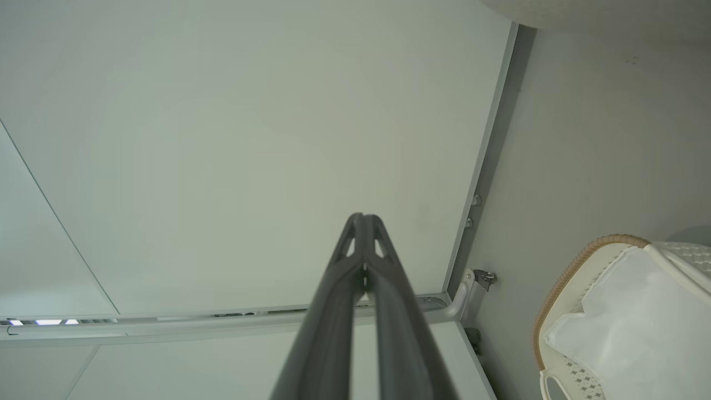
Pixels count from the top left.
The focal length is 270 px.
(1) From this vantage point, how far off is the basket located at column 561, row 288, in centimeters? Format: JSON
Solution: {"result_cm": 40.7}
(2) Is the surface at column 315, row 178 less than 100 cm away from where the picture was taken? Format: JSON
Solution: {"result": true}
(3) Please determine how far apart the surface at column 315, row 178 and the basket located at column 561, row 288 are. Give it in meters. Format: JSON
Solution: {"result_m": 0.571}
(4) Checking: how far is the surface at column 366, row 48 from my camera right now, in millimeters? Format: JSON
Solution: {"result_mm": 598}
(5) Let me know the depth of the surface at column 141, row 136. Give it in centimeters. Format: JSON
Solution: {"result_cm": 63.4}
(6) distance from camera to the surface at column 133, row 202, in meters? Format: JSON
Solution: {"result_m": 0.714}
